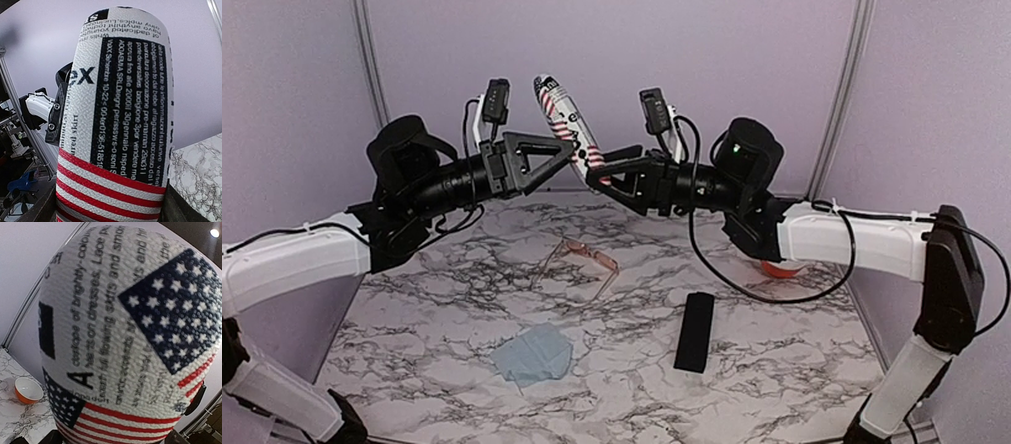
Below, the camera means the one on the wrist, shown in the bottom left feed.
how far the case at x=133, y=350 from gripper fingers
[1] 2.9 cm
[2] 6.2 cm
[2]
